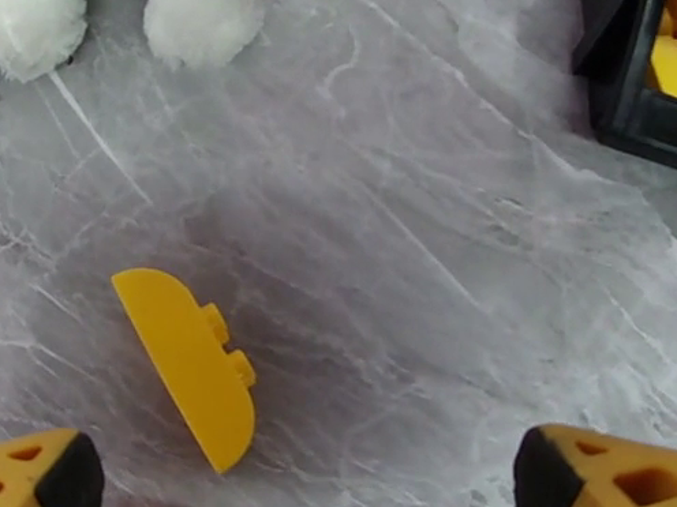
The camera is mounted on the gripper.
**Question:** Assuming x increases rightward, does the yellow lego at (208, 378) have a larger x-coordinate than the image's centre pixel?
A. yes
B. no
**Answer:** B

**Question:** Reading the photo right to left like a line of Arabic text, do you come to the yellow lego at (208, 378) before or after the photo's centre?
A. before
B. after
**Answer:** B

